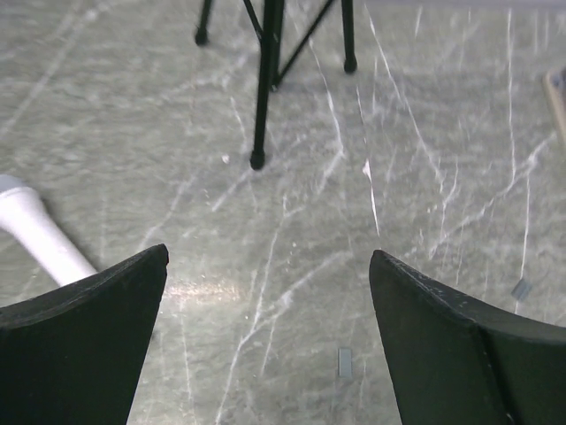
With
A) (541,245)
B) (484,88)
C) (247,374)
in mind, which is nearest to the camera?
(247,374)

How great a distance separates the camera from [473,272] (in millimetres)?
404

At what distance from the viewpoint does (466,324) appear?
7.2cm

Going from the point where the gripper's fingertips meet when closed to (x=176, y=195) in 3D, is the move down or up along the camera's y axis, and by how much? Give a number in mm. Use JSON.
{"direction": "up", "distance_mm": 40}

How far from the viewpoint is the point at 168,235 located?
38.9cm

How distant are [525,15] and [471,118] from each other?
24.0cm

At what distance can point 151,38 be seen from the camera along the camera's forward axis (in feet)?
1.570

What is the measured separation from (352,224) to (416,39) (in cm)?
31.9

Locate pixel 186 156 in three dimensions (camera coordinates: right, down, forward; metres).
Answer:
(-0.117, -0.071, 0.423)

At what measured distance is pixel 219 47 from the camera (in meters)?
0.482

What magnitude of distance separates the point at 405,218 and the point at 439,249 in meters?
0.053

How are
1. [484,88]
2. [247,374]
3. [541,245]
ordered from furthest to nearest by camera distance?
[484,88] → [541,245] → [247,374]

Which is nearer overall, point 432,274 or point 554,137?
point 432,274

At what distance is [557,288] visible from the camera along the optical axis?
40.6cm

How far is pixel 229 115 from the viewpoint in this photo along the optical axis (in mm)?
447

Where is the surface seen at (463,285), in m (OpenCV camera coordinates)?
(0.211, 0.082, 0.398)

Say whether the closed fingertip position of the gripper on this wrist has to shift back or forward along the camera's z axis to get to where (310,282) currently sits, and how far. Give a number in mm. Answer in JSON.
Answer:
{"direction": "forward", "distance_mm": 236}

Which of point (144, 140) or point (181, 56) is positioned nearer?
point (144, 140)

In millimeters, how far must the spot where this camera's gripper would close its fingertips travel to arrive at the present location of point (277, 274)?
240

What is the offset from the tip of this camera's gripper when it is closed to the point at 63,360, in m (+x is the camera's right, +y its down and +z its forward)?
(-0.045, 0.016, -0.070)

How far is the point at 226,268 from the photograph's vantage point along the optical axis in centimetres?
38.2

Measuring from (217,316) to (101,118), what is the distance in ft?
0.936

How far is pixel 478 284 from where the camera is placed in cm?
40.0

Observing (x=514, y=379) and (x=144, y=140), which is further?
(x=144, y=140)

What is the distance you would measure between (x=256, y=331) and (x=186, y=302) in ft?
0.263

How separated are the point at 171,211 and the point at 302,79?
25.2 centimetres

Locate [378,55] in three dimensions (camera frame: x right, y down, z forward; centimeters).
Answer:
(14.2, -23.2, 50.1)
